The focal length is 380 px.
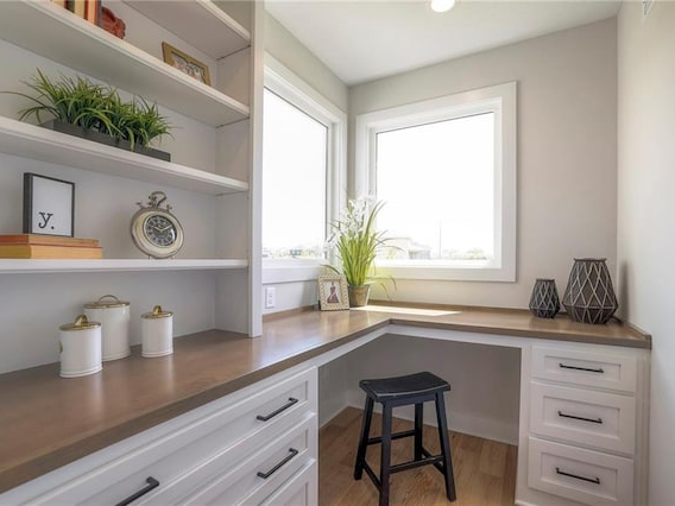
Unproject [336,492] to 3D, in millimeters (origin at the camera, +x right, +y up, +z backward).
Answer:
(-1, -1124, -1771)

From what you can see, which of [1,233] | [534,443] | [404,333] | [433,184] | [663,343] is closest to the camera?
[1,233]

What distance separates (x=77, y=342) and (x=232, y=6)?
1.42 metres

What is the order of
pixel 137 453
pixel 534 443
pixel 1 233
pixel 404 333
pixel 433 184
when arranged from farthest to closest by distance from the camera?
1. pixel 433 184
2. pixel 404 333
3. pixel 534 443
4. pixel 1 233
5. pixel 137 453

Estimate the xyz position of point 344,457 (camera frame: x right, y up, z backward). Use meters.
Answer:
(0.04, -1.12, -2.05)

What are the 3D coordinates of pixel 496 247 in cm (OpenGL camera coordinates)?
(98, 3, -230)

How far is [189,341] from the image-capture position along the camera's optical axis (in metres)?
1.47

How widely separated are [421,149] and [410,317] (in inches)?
48.9

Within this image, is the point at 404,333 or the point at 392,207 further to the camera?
the point at 392,207

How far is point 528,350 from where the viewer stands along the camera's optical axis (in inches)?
65.5

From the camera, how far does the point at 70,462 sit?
74 centimetres

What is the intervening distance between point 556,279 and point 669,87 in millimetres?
1116

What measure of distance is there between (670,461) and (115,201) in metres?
2.09

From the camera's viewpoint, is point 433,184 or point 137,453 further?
point 433,184

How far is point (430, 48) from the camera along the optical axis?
2.26 metres

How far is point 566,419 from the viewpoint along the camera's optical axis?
158cm

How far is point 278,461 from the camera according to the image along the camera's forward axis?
3.91 ft

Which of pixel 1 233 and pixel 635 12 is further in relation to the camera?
pixel 635 12

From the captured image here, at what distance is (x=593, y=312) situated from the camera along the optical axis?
1744 millimetres

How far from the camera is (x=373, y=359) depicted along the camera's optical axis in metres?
2.63

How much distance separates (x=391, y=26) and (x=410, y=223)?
1200mm

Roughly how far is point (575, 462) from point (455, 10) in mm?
2202

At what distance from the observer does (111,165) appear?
48.5 inches
